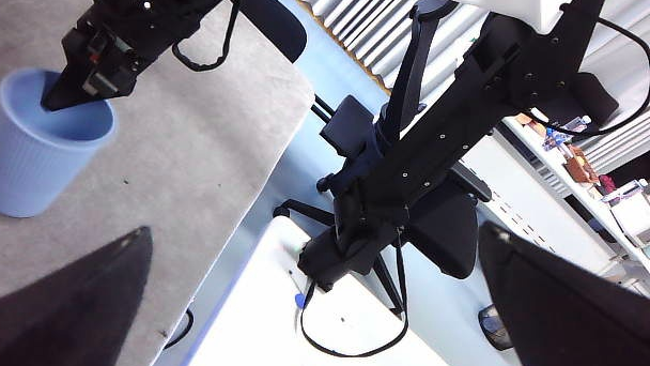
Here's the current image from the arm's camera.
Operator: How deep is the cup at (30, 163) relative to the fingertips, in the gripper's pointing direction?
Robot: 21.6 centimeters ahead.
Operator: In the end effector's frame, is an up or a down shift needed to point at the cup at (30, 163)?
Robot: Move down.
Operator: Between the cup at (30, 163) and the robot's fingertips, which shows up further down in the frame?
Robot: In the frame, the robot's fingertips appear further down.
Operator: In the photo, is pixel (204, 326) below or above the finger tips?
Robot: In the photo, pixel (204, 326) is below the finger tips.
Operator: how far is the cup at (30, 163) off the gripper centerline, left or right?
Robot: About 21.0 centimeters left, I think.
